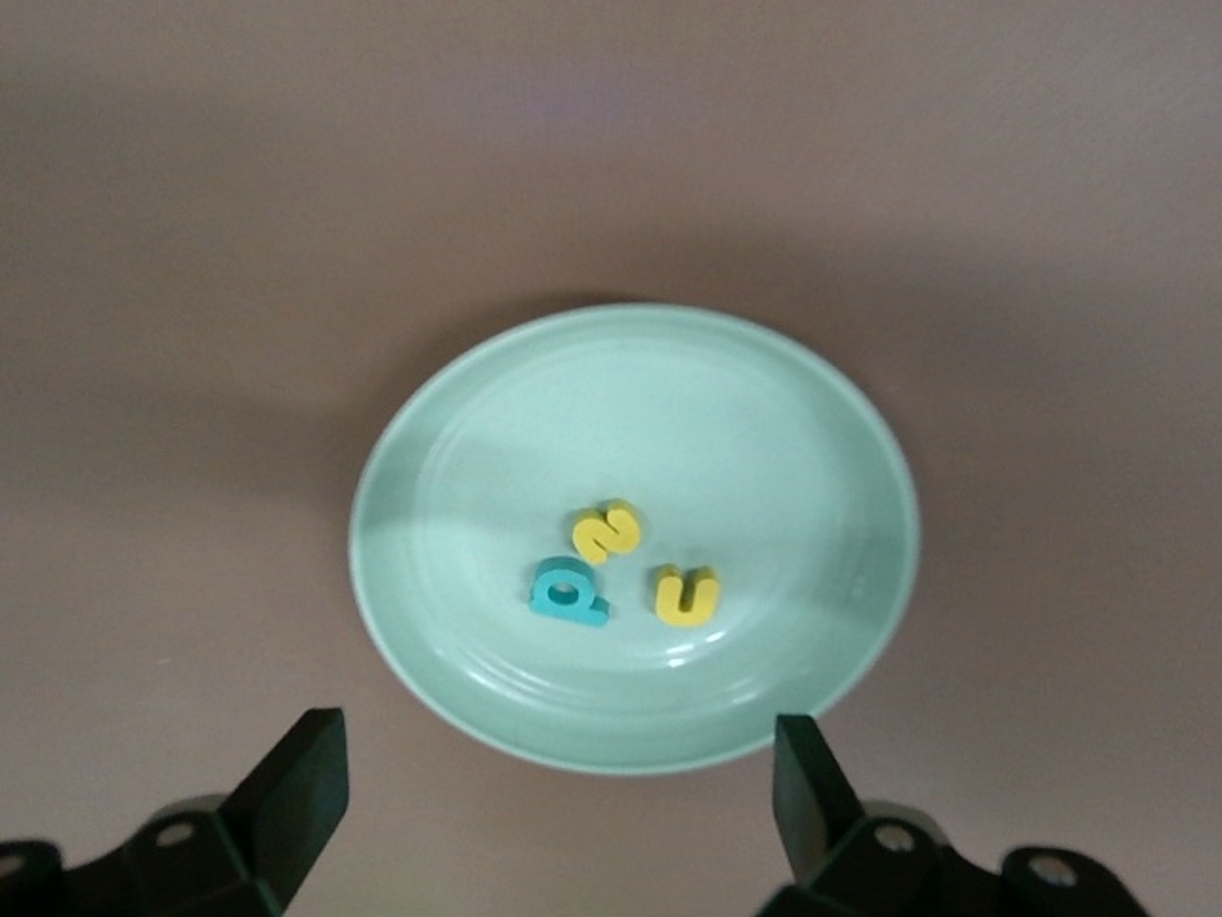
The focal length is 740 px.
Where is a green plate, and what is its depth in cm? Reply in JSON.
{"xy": [764, 449], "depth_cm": 26.0}
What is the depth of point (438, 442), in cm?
25.0
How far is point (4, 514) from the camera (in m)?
0.27
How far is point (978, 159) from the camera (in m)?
0.22
